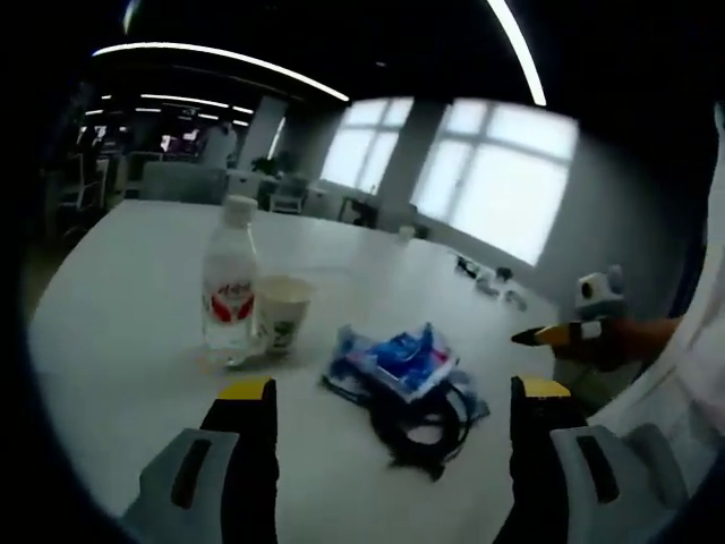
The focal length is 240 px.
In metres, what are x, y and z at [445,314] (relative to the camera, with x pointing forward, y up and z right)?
(0.593, -0.089, 0.152)

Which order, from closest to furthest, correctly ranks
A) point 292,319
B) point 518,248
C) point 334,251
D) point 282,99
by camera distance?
point 292,319 < point 334,251 < point 518,248 < point 282,99

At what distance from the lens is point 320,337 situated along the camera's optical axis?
0.337m

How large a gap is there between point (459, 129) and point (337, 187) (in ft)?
8.024

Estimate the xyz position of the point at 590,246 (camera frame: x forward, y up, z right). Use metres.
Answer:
(1.632, 0.308, 1.922)

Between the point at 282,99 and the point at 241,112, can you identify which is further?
the point at 282,99

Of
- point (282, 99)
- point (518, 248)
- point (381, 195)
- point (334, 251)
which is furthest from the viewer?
point (282, 99)

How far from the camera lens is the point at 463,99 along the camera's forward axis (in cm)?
239.4

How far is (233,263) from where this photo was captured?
179 mm

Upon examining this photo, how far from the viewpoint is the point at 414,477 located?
6.74 inches

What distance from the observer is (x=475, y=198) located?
246.3 centimetres

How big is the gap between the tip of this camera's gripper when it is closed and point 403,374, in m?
0.145

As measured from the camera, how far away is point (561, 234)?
1841mm

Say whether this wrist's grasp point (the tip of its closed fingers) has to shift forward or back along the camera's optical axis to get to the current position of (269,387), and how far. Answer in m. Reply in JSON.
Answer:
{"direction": "back", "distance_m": 0.031}

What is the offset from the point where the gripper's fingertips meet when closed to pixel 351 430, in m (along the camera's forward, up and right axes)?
(0.084, -0.102, -0.032)

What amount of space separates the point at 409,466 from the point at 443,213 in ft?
9.282

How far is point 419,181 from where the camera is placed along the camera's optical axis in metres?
2.956

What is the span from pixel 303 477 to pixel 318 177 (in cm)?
506.1

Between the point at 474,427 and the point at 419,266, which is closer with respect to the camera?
the point at 474,427

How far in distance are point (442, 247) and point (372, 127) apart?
2.961 meters

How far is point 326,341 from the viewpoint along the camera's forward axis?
33.2cm

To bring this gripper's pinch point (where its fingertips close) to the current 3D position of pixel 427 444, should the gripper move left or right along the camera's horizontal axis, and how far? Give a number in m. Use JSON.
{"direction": "right", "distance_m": 0.045}

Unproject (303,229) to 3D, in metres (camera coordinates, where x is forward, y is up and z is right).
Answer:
(0.876, 0.192, -0.318)

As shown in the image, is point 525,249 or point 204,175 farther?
point 525,249

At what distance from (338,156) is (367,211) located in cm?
182.0

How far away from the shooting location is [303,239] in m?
0.752

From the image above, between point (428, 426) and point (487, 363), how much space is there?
242mm
